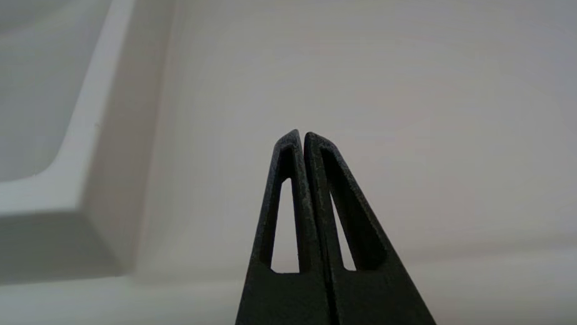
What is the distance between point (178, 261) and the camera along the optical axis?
19.9cm

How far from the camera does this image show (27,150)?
276 millimetres

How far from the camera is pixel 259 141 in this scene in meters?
0.24

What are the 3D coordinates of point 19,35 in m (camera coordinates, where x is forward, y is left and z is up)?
(0.370, 0.254, 0.120)

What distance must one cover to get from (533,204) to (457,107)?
75mm

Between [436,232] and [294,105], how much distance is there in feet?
0.38

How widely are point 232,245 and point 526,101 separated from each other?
0.20 metres

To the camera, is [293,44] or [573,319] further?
[293,44]

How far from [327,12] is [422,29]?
0.07 m

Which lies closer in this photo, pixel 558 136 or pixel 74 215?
pixel 74 215

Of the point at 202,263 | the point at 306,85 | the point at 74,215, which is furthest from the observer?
the point at 306,85

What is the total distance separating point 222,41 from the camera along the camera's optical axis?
12.05 inches

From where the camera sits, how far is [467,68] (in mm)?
279

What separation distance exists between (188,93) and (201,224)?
103 mm

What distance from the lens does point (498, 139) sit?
0.790ft

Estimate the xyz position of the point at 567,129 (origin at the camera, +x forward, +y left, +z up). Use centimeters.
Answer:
(24.3, -16.7, 1.9)

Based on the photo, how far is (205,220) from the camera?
213mm

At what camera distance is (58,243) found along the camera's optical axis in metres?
0.16

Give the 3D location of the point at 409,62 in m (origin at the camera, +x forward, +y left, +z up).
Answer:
(0.284, -0.085, 0.070)

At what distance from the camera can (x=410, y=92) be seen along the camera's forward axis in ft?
0.88

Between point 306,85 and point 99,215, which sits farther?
point 306,85

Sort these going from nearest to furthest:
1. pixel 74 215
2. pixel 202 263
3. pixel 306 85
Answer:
pixel 74 215
pixel 202 263
pixel 306 85

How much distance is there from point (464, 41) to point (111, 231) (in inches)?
10.54
